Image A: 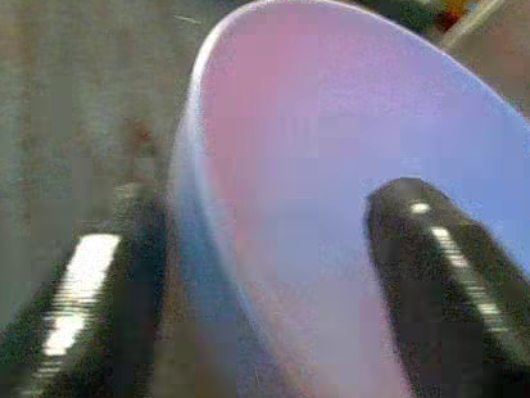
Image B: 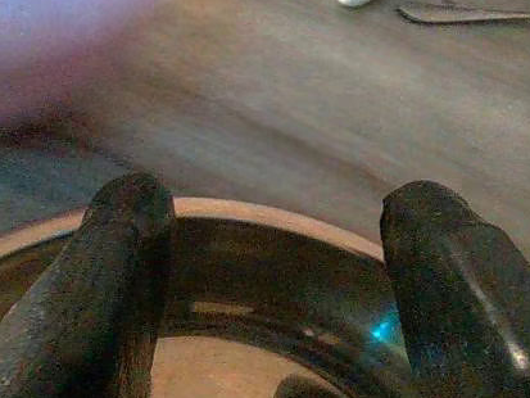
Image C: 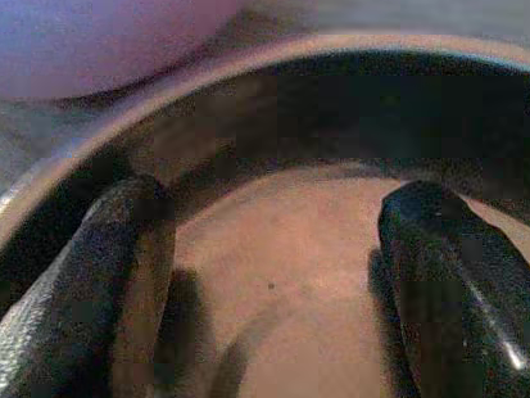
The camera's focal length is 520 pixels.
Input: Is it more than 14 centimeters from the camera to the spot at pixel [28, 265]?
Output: nope
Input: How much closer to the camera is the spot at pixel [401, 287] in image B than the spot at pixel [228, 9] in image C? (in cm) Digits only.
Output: 2.3
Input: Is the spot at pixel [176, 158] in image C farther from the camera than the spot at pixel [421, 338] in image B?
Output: yep
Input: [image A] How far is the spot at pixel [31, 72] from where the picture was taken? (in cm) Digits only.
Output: 15.6
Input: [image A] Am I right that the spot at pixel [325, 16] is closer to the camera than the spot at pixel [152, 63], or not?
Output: yep
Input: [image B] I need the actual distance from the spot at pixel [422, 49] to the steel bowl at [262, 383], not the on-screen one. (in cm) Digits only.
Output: 17.9
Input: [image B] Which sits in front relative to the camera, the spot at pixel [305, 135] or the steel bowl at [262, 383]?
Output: steel bowl at [262, 383]
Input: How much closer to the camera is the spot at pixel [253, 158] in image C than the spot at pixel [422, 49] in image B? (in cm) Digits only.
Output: 11.8
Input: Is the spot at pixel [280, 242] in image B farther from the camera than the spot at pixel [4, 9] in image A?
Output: nope
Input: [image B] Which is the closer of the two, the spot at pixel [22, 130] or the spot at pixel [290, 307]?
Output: spot at pixel [290, 307]
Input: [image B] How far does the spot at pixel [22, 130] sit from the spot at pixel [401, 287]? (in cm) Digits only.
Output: 11.2
